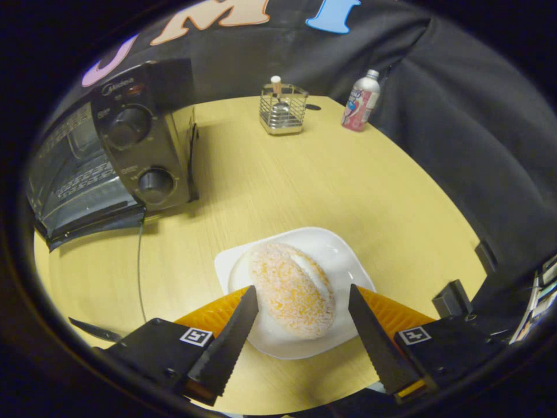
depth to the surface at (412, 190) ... 27.9 centimeters.
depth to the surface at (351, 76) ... 50.6 centimeters.
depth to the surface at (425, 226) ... 23.1 centimeters.
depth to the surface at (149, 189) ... 14.9 centimeters.
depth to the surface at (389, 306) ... 8.9 centimeters.
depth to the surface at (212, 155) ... 29.8 centimeters.
